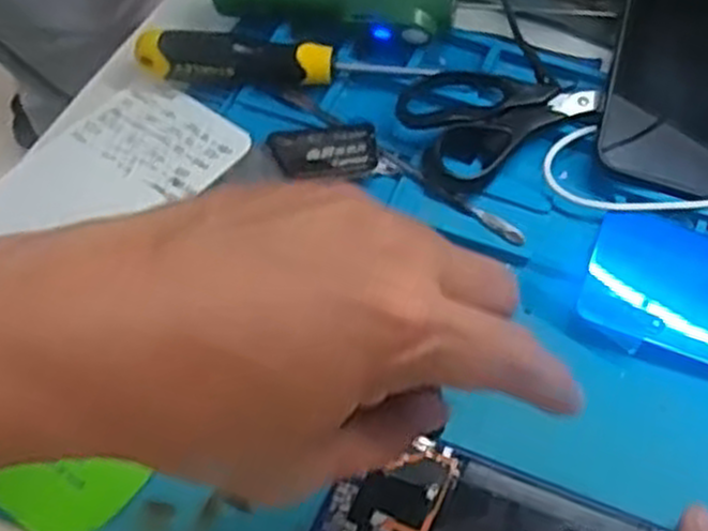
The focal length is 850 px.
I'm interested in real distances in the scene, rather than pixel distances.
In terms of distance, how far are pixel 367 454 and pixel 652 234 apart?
8.65 inches

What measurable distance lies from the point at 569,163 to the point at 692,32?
4.17 inches

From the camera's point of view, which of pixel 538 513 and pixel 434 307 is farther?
pixel 538 513

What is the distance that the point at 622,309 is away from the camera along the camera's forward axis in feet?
1.30

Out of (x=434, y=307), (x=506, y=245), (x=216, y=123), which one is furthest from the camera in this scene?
(x=216, y=123)

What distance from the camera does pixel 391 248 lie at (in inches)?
9.46

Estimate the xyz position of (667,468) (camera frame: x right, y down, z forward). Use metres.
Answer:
(0.141, 0.092, 0.373)

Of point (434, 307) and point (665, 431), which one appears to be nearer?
point (434, 307)

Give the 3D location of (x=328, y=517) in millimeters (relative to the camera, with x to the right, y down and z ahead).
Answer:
(-8, 103, 372)

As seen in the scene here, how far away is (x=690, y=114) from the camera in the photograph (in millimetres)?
435

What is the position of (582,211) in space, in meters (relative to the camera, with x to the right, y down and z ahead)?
(0.117, -0.027, 0.427)

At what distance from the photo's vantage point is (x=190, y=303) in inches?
9.01

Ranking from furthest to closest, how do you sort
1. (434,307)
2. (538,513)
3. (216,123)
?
(216,123) → (538,513) → (434,307)

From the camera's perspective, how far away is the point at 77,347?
0.23m

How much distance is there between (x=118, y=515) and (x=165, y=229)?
0.19m

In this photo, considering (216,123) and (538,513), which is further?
(216,123)

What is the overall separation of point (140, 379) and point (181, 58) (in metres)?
0.29

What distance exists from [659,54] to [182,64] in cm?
26.0

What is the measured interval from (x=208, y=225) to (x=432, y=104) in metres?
0.25

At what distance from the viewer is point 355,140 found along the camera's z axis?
0.46 m

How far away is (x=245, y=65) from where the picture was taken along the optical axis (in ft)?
1.62

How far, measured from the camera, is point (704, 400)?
0.38 m

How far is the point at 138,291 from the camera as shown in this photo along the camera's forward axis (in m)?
0.23
